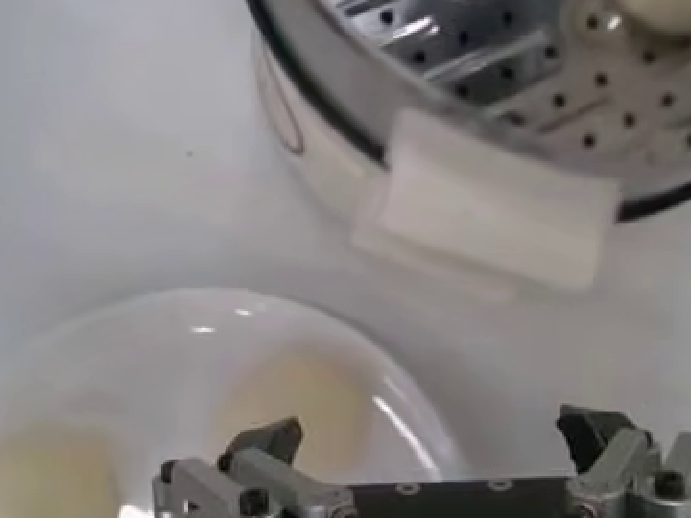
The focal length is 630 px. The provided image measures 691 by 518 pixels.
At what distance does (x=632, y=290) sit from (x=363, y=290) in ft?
0.638

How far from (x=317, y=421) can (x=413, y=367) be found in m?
0.071

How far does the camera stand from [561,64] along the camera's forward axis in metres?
0.291

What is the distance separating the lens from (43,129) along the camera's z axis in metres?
0.412

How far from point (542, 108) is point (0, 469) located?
33.5 cm

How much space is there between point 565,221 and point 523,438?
0.742ft

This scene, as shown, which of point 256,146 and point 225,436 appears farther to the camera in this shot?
point 256,146

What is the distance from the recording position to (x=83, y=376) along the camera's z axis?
370 millimetres

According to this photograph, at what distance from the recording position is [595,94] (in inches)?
11.38

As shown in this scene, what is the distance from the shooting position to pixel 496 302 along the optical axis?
1.386 ft

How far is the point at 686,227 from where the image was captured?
452 millimetres

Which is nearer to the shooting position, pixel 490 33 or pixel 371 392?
pixel 490 33

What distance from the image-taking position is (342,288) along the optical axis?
1.352 feet

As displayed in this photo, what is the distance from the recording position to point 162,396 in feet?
1.240

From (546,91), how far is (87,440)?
0.311 m

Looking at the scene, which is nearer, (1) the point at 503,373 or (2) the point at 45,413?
(2) the point at 45,413

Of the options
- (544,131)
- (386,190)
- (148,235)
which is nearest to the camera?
(386,190)

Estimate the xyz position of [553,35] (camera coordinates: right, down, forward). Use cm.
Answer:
(9.8, -10.5, 29.3)

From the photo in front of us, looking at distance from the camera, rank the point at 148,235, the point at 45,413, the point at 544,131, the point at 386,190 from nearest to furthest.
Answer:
the point at 386,190, the point at 544,131, the point at 45,413, the point at 148,235

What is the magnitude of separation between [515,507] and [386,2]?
0.739 feet

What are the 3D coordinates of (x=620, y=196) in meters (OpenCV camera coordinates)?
(0.104, -0.023, 0.231)

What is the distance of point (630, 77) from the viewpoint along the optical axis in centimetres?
29.3

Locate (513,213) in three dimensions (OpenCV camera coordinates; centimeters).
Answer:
(6.0, -1.6, 22.3)
